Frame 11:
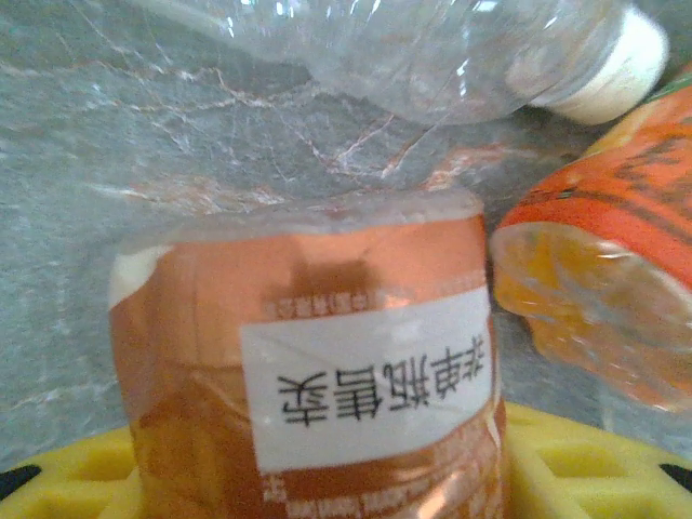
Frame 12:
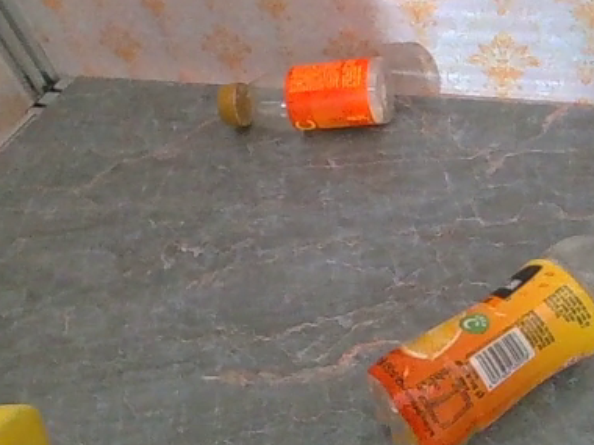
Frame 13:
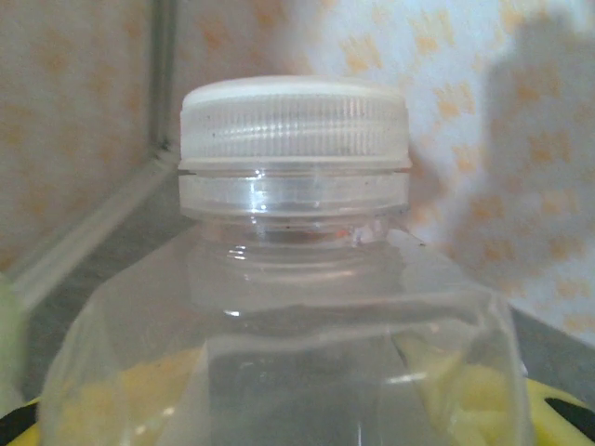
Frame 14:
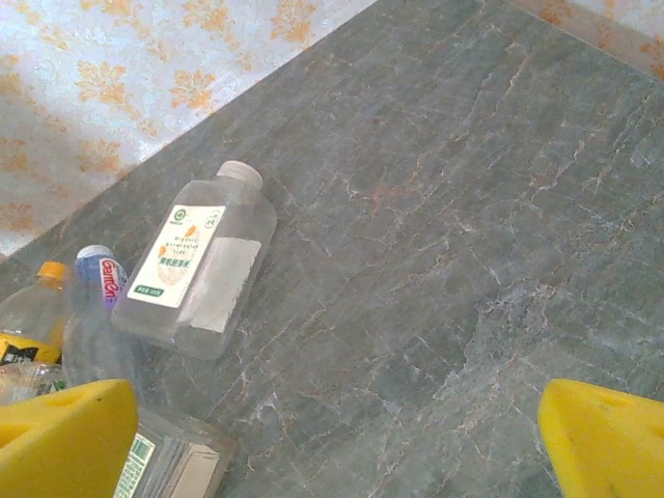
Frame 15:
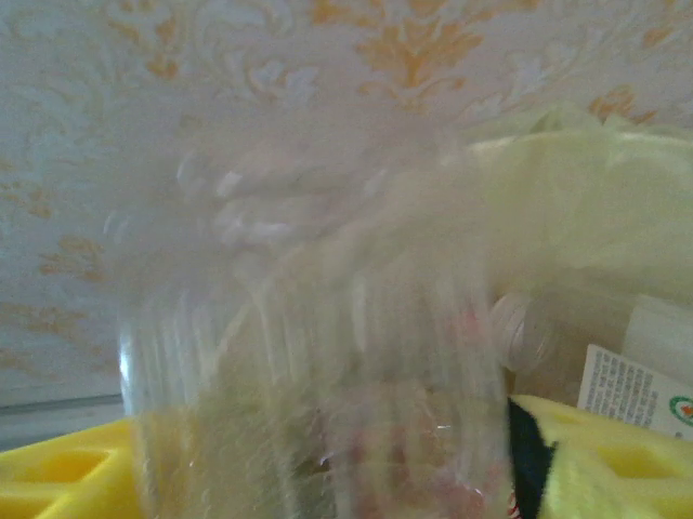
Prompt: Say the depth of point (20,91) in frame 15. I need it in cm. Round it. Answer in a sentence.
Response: Looking through the camera, point (20,91) in frame 15 is about 12 cm away.

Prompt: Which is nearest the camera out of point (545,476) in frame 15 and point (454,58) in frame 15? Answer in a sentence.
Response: Between point (545,476) in frame 15 and point (454,58) in frame 15, the one more in the foreground is point (545,476) in frame 15.

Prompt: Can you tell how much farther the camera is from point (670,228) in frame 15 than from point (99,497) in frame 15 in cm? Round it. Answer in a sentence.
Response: Behind point (99,497) in frame 15, at a greater camera distance, sits point (670,228) in frame 15, by 9 cm.

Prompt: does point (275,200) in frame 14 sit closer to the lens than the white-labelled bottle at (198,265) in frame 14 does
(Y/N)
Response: N

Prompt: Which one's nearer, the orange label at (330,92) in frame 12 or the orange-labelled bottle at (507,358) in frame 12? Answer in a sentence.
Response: Checking the orange label at (330,92) in frame 12 against the orange-labelled bottle at (507,358) in frame 12, the one with less depth is the orange-labelled bottle.

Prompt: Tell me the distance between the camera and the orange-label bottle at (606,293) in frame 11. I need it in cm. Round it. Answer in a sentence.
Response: The orange-label bottle at (606,293) in frame 11 lies at roughly 9 cm from the camera.

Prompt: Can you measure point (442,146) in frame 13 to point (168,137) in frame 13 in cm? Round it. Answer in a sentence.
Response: Point (168,137) in frame 13 lies at a distance from point (442,146) in frame 13 of about 49 cm.

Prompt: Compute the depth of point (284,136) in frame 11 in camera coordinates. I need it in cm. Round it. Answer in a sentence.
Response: Relative to the camera, point (284,136) in frame 11 sits at a depth of 12 cm.

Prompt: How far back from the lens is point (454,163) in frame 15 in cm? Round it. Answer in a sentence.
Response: The z-distance from the camera to point (454,163) in frame 15 is 15 cm.

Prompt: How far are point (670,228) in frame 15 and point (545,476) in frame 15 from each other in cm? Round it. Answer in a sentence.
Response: The segment joining point (670,228) in frame 15 and point (545,476) in frame 15 has a length of 13 cm.

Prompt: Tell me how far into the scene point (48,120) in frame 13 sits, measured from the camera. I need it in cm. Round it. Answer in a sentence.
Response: From the lens, point (48,120) in frame 13 is about 45 cm away.

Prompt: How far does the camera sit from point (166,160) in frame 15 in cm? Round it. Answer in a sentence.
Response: Relative to the camera, point (166,160) in frame 15 sits at a depth of 15 cm.

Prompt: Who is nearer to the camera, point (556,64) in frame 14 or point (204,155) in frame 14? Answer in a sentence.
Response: Point (556,64) in frame 14 and point (204,155) in frame 14 differ in depth, and the closer of them is point (556,64) in frame 14.

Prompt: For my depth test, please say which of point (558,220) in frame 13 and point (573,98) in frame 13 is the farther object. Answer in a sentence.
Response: Depth comparison of point (558,220) in frame 13 and point (573,98) in frame 13: the farther is point (558,220) in frame 13.

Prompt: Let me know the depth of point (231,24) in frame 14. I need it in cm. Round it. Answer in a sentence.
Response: The z-distance from the camera to point (231,24) in frame 14 is 45 cm.

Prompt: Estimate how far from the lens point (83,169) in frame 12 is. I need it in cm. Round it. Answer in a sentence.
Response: Point (83,169) in frame 12 has a depth from the camera of 61 cm.

